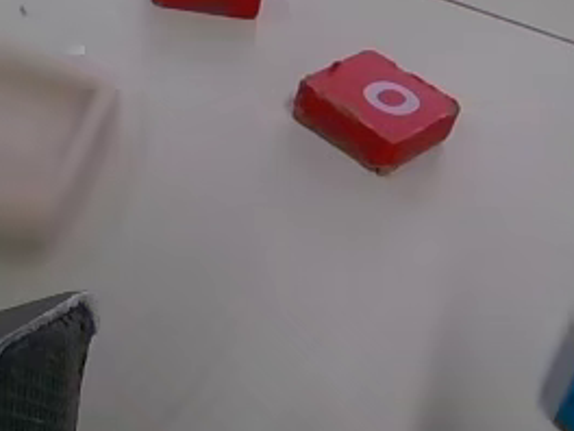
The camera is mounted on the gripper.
### Depth reading at point column 403, row 133? Write numbers in words.
Eight inches.

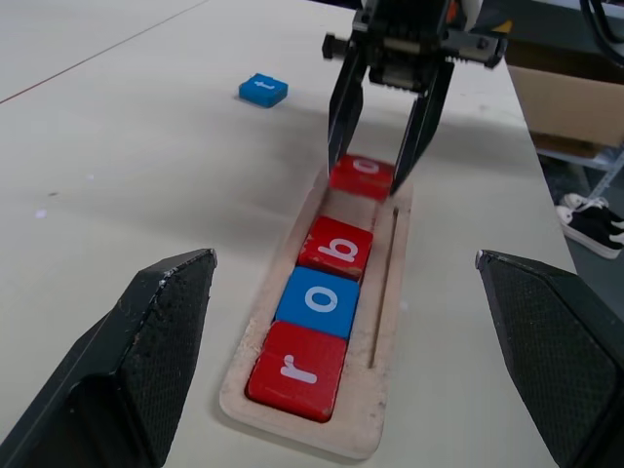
### Depth reading at point column 297, row 98? Write numbers in words.
Thirteen inches.

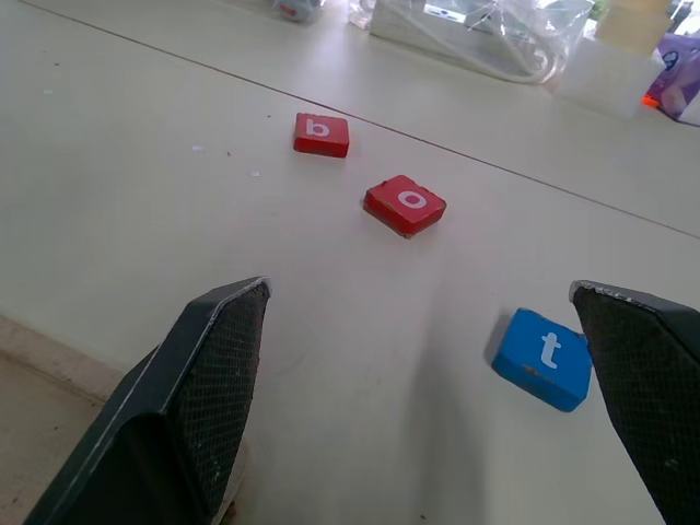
### Depth reading at point column 401, row 59? Write numbers in words.
Sixteen inches.

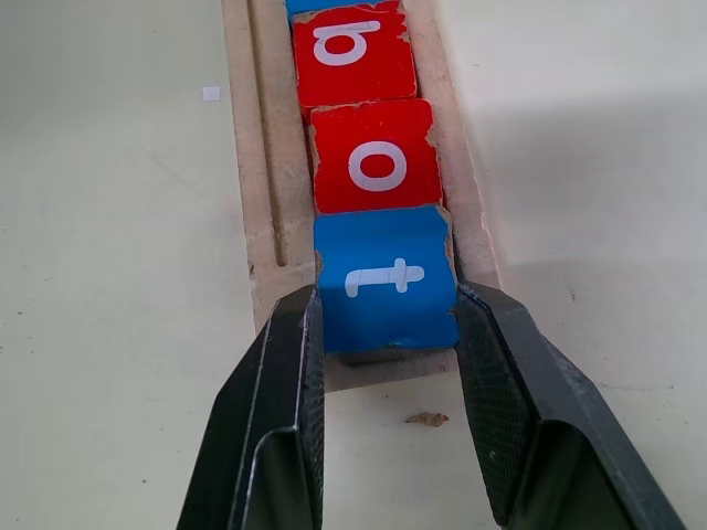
### Depth reading at point column 414, row 57? Write numbers in words.
Five inches.

